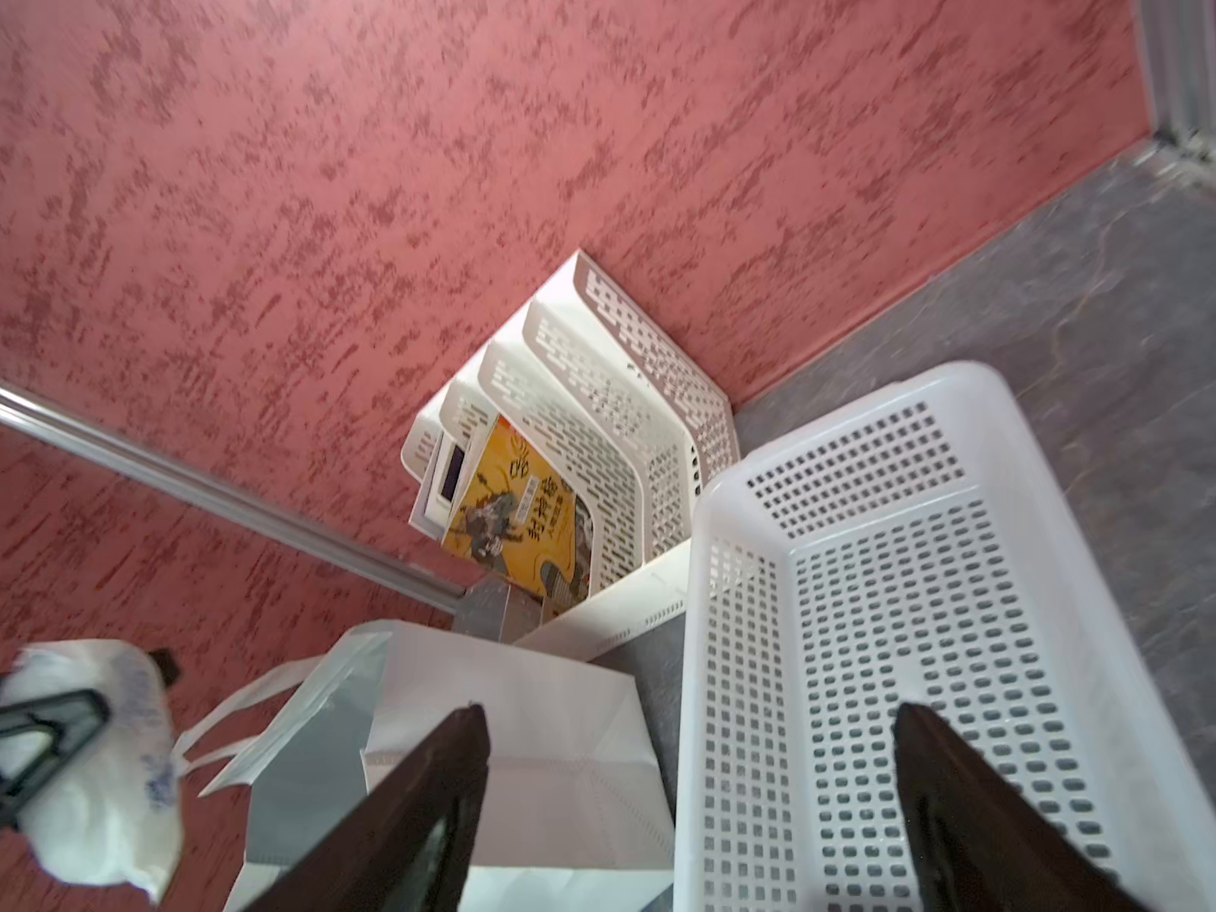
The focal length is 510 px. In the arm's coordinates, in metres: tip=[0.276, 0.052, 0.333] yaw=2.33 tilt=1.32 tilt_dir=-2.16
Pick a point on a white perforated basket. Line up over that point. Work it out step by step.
White perforated basket: at (897, 574)
Where the gripper would land: (1087, 897)
Gap right in the picture ≈ -0.043 m
Gap up in the picture ≈ 0.194 m
Picture right, in the arm's axes = (cos(yaw), sin(yaw)) = (cos(2.33), sin(2.33)) = (-0.688, 0.725)
Picture up, in the arm's axes = (-sin(yaw), cos(yaw)) = (-0.725, -0.688)
Move = gap right · picture right + gap up · picture up = -0.043 · (-0.688, 0.725) + 0.194 · (-0.725, -0.688) = (-0.111, -0.165) m
Target = tip + move = (0.276, 0.052) + (-0.111, -0.165) = (0.165, -0.113) m
Length of the move = √((-0.111)² + (-0.165)²) = 0.199 m
Lined up before moving (within 0.02 m)? 0.199 ≥ 0.02, so no
